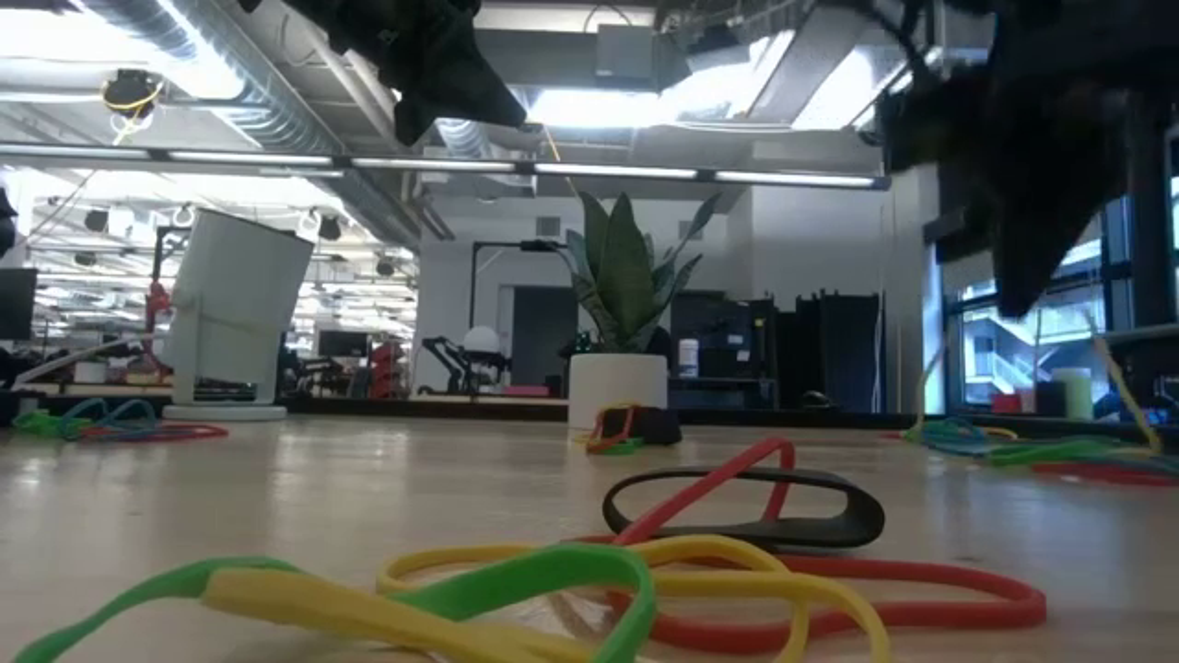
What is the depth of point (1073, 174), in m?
0.284
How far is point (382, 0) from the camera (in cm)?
40.5
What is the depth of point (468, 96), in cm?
42.3
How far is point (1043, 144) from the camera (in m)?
0.285
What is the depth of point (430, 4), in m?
0.386
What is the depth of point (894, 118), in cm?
33.0
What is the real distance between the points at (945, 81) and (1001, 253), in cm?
9.2
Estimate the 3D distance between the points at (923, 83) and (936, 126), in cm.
2.8
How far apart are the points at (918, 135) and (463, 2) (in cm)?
34.1
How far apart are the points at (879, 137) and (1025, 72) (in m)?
0.102
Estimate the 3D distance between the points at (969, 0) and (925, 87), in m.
0.056
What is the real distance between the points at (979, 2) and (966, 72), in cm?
4.0
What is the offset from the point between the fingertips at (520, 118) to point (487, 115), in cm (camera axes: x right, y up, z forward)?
-2.4, 0.1, -0.5
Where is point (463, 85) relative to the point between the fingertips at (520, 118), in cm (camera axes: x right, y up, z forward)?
-3.7, 1.4, -2.7
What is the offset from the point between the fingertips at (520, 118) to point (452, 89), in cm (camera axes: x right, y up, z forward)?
-4.4, 1.1, -2.8
